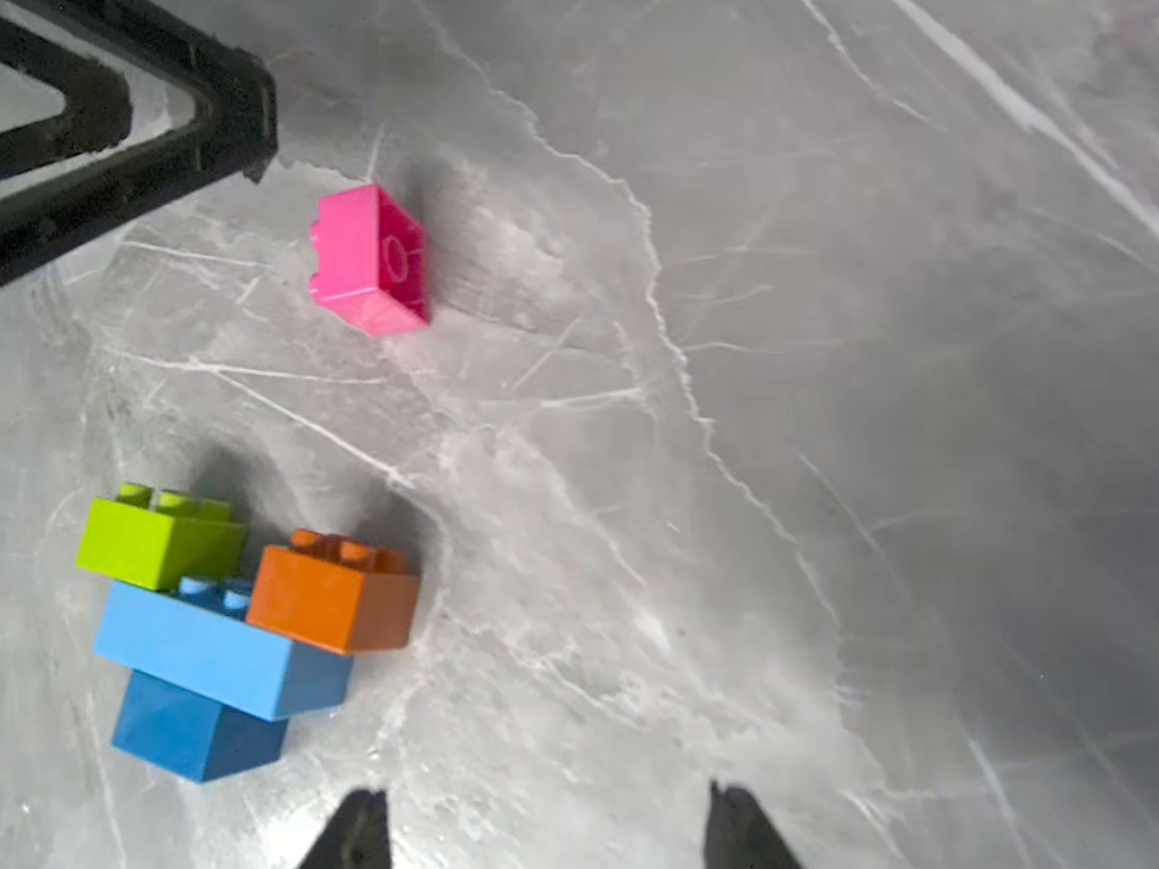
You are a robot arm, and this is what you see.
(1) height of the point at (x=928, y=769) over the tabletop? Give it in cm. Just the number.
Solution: 0.0
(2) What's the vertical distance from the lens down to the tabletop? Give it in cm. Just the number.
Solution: 20.4
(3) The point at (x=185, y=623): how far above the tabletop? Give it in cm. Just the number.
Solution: 3.2
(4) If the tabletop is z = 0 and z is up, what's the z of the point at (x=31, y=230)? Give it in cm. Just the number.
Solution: 12.8
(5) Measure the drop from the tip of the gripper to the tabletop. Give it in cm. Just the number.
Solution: 10.4
